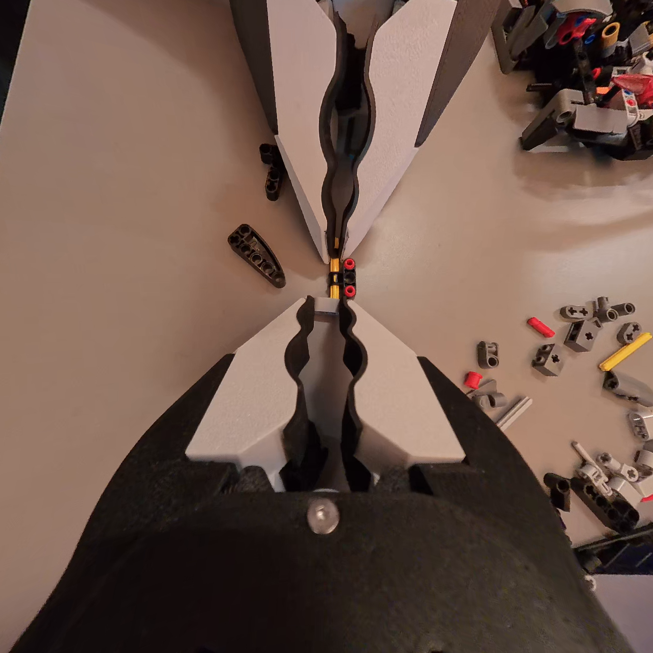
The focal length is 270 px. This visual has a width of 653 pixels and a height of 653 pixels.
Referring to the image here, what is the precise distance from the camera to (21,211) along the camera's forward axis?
0.492 feet

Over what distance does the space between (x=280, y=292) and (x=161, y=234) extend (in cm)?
7.5

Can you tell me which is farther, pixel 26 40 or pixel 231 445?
pixel 26 40

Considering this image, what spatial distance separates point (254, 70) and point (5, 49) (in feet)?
0.96

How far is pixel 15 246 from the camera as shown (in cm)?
14.7

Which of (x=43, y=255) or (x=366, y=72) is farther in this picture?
(x=43, y=255)

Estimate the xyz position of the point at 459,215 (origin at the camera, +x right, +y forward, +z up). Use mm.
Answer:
(85, 174, 71)

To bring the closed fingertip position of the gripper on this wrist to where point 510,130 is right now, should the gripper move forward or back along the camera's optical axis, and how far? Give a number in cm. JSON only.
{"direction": "forward", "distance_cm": 3.7}

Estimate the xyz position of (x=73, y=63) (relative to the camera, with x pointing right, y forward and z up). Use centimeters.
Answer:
(-15.6, 16.9, 16.2)

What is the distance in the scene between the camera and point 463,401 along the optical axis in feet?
0.25

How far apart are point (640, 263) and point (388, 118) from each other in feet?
0.65

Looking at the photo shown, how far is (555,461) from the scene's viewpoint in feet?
0.50

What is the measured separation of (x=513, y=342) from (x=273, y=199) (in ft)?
0.55

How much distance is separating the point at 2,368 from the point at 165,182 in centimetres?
12.7

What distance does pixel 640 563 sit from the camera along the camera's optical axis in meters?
0.14

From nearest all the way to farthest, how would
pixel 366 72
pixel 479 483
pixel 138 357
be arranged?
1. pixel 479 483
2. pixel 366 72
3. pixel 138 357

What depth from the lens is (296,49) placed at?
100 mm

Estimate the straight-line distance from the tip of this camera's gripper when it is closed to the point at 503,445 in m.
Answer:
0.11

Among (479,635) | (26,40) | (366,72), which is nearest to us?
(479,635)

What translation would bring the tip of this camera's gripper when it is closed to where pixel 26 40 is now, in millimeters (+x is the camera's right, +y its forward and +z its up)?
(-185, 16, 160)

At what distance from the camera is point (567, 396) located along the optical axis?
15.9 cm

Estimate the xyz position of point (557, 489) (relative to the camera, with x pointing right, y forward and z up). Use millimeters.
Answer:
(119, 141, -84)

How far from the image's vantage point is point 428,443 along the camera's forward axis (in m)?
0.07

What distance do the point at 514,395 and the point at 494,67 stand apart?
230mm

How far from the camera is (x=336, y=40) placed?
9.7cm

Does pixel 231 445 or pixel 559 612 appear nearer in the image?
pixel 559 612

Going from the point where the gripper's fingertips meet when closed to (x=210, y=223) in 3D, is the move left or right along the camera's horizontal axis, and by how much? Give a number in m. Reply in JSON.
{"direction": "left", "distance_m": 0.068}
